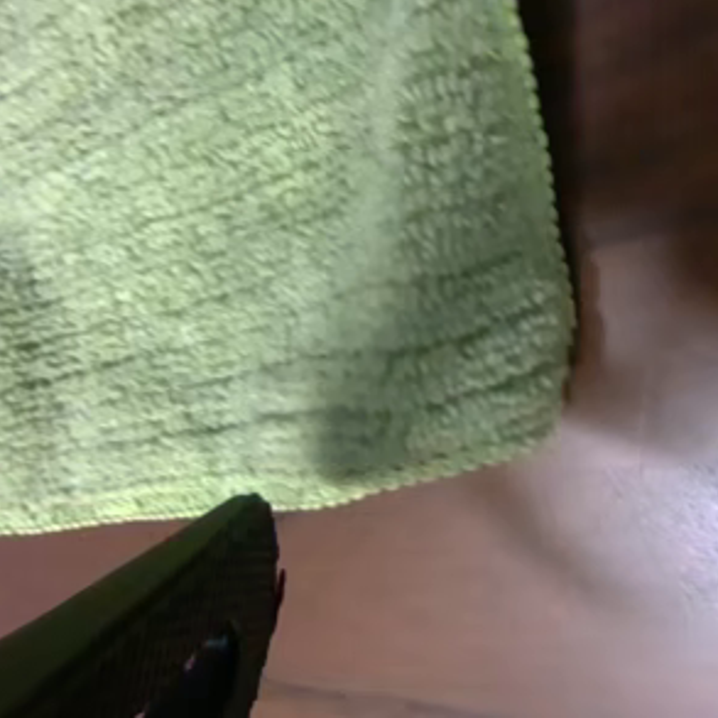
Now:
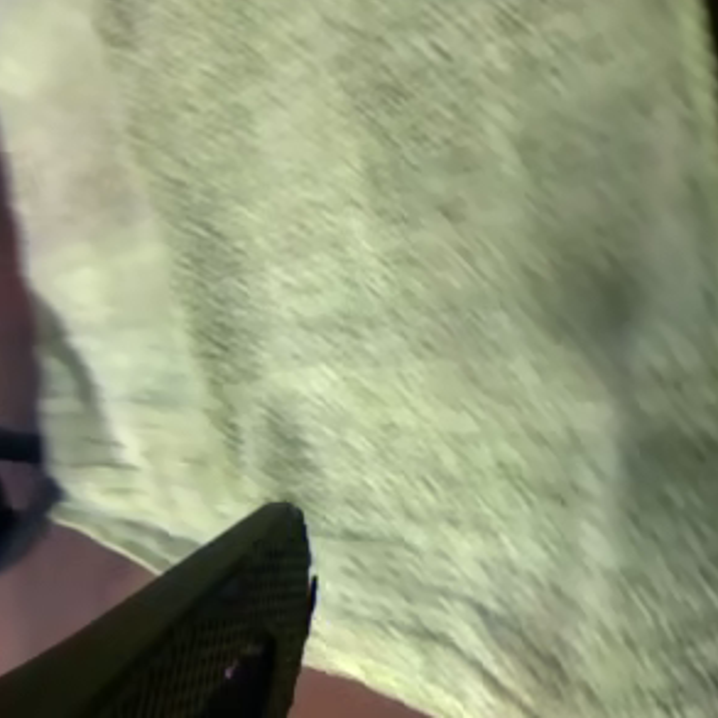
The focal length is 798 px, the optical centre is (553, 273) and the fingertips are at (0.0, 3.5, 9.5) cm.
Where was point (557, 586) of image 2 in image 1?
[343, 295]
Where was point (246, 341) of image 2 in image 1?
out of view
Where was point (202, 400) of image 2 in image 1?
out of view
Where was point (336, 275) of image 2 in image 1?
[51, 60]
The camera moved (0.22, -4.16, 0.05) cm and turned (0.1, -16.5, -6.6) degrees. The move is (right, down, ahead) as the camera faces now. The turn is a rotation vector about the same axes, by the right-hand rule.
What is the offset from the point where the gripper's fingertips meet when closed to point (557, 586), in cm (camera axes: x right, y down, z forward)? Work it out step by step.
Same point in image 1: (343, 295)
Lens distortion: small
With the camera's turn undone = (343, 295) rotated by (-0.1, 16.5, 6.6) degrees = (576, 285)
Shift in y = 285 - 586 = -301 px
Pixels from centre = 285 - 273 = 12 px
Depth = (focal length · move down - pixels from centre · move ahead) / shift = (798 · (-4.16) - 12 · 0.05) / (-301) = (-3319.68 - 0.6) / (-301) = -3320.28 / (-301) = 11.0 cm
Right of the camera = (x - centre x) · depth / focal length = (557 - 553) · 11.0 / 798 = 0.1 cm
Down from the camera = (y - centre y) · depth / focal length = (586 - 273) · 11.0 / 798 = 4.3 cm
From the fingertips = (right, down, depth) - fingertips = (0.1, 4.3, 11.0) - (0.0, 3.5, 9.5) = (0.1, 0.8, 1.5) cm
If I closed now, would that point be between the fingertips? maybe
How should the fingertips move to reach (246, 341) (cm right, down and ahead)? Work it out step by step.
Same point in image 1: out of view, so can't triangulate
Estimated depth ≈ 17.0 cm
Right of the camera = (x - centre x) · depth / focal length = (246 - 553) · 17.0 / 798 = -6.5 cm
Down from the camera = (y - centre y) · depth / focal length = (341 - 273) · 17.0 / 798 = 1.4 cm
From the fingertips = (right, down, depth) - fingertips = (-6.5, 1.4, 17.0) - (0.0, 3.5, 9.5) = (-6.5, -2.1, 7.5) cm
If I closed now, would that point be between the fingertips? no
